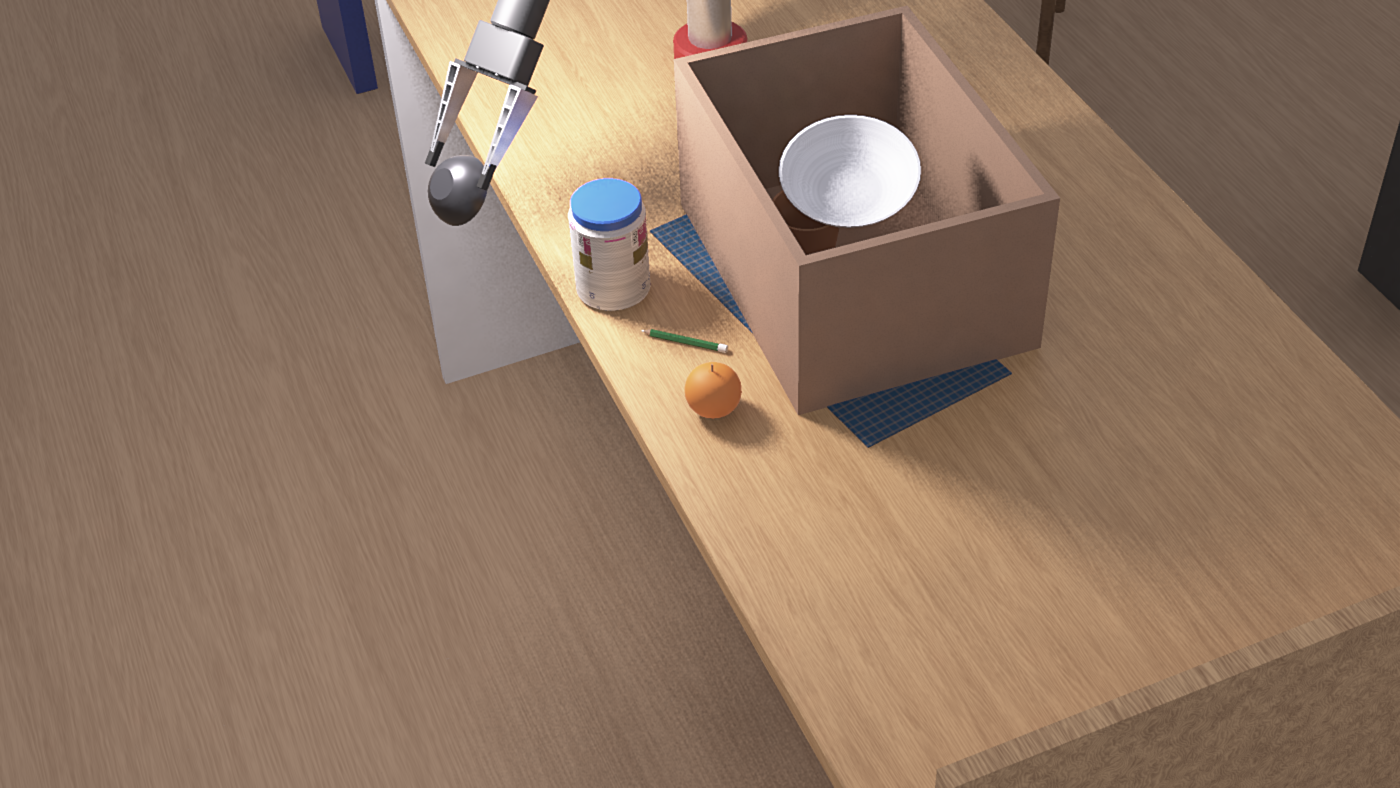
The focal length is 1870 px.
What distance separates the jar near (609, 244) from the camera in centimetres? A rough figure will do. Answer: About 215 cm
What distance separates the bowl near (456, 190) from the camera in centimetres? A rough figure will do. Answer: About 218 cm
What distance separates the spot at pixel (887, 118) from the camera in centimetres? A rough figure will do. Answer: About 237 cm
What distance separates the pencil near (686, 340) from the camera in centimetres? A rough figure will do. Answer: About 217 cm
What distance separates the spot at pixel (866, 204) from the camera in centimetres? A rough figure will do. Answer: About 213 cm
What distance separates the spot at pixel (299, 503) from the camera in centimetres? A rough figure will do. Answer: About 314 cm
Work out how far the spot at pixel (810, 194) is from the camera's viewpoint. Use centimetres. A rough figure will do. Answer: About 214 cm
